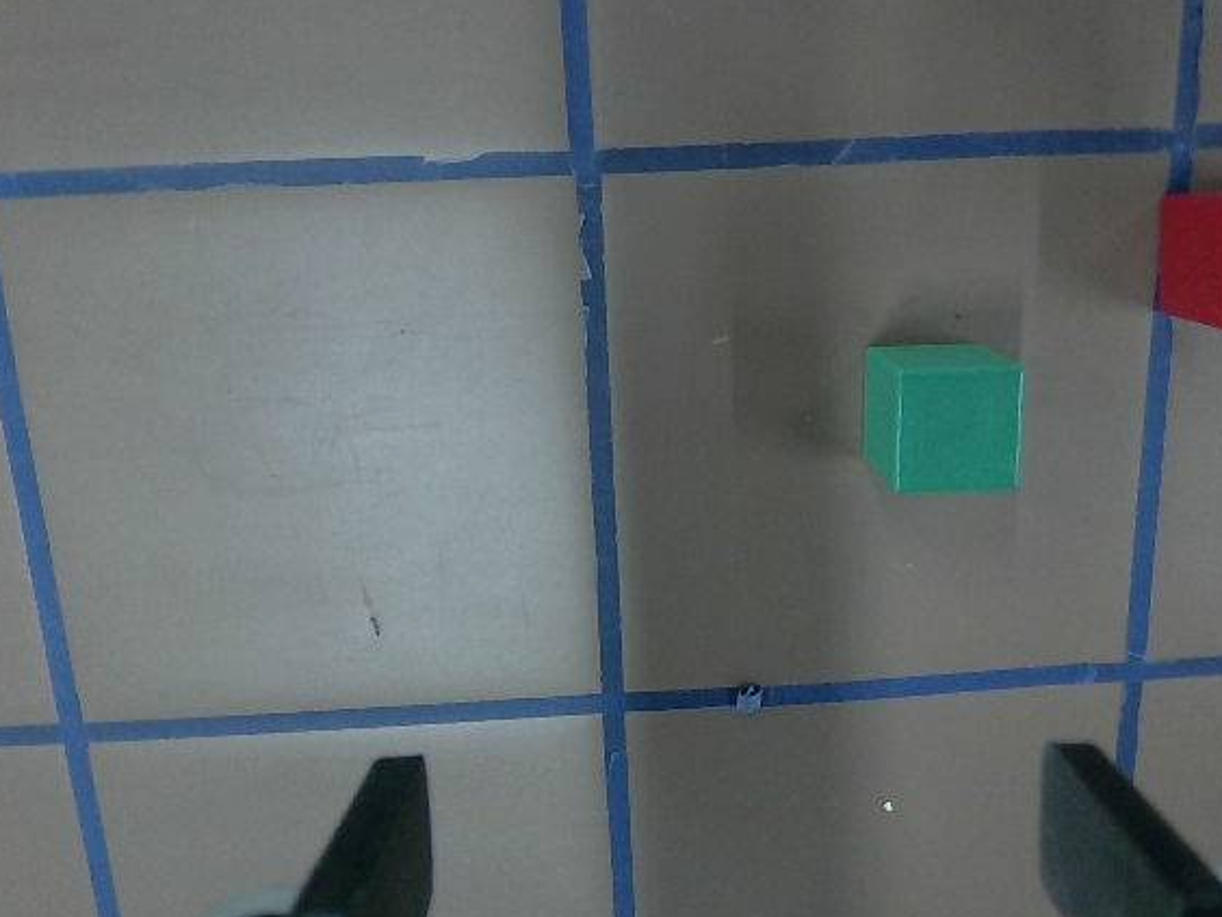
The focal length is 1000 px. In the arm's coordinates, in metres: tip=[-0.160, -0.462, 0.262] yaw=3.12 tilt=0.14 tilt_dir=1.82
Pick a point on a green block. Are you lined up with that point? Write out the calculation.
Green block: pixel (943, 406)
Where the gripper would land: (653, 393)
Offset right in the image ≈ 0.109 m
Offset up in the image ≈ 0.002 m
Image right, in the arm's axes = (cos(yaw), sin(yaw)) = (cos(3.12), sin(3.12)) = (-1.000, 0.022)
Image up, in the arm's axes = (-sin(yaw), cos(yaw)) = (-0.022, -1.000)
Move = offset right × image right + offset up × image up = 0.109 × (-1.000, 0.022) + 0.002 × (-0.022, -1.000) = (-0.109, 0.000) m
Target = tip + move = (-0.160, -0.462) + (-0.109, 0.000) = (-0.269, -0.462) m
Length of the move = √((-0.109)² + 0.000²) = 0.109 m
Lined up (within 0.02 m)? 0.109 ≥ 0.02, so no
